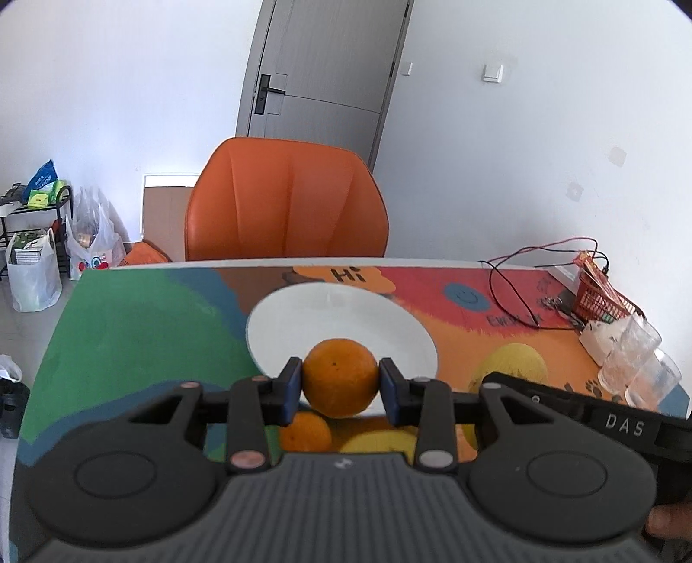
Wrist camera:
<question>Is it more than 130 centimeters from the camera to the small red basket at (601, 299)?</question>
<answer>no</answer>
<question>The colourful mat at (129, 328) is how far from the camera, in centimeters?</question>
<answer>31 centimeters</answer>
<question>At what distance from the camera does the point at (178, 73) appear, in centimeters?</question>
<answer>123 centimeters</answer>
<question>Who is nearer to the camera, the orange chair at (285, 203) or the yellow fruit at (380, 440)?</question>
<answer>the yellow fruit</answer>
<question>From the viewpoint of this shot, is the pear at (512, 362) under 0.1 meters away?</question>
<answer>no</answer>
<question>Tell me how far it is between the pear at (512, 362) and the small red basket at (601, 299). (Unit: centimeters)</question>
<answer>60 centimeters</answer>
